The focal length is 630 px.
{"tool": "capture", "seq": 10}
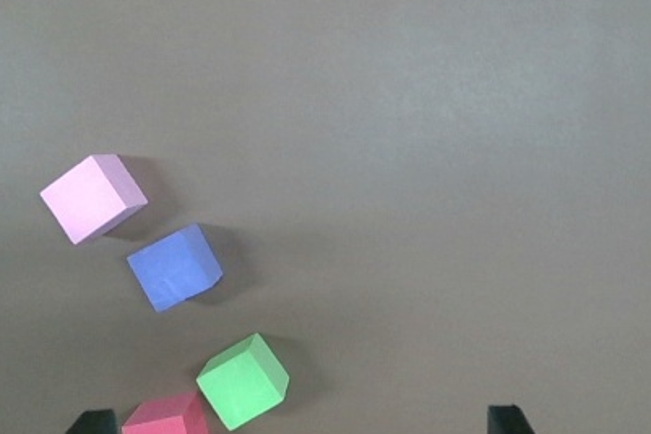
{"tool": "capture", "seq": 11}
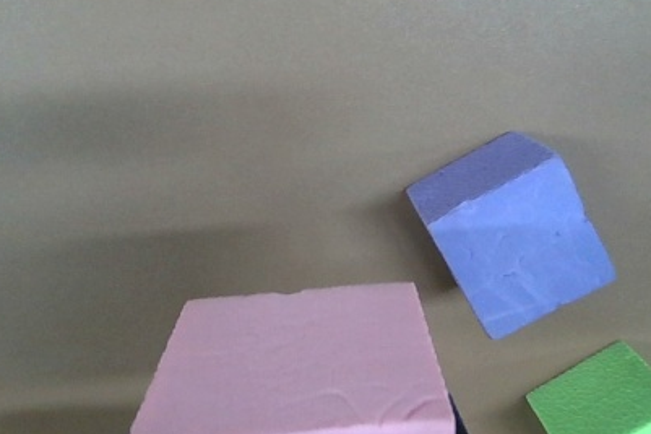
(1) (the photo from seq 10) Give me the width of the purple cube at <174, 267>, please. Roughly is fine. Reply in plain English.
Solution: The real-world width of the purple cube at <174, 267> is close to 7 centimeters.
